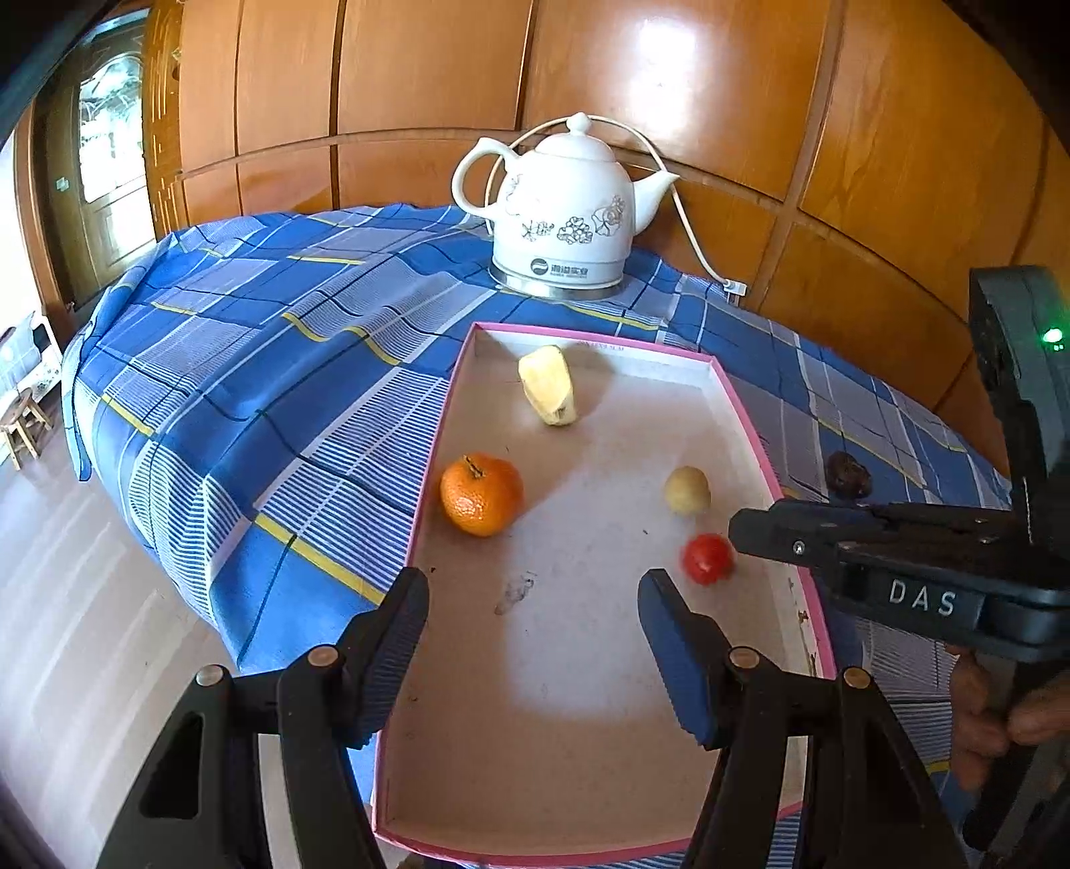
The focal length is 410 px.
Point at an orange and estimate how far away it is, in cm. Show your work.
Location: (481, 490)
Opposite edges: (440, 482), (521, 507)
Size in the image = √((521 − 440)² + (507 − 482)²) = 85 px
Real size ≈ 3.8 cm
Distance = focal length × real size / size in the image = 410 × 3.8 / 85 = 18.3 cm
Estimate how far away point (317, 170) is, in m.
0.57
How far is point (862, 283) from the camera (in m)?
0.39
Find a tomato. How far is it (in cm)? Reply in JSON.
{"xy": [707, 553], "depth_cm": 18.2}
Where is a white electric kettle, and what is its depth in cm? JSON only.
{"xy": [566, 215], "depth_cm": 32.9}
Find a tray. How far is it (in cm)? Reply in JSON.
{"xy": [533, 740], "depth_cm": 13.6}
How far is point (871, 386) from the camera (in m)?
0.40
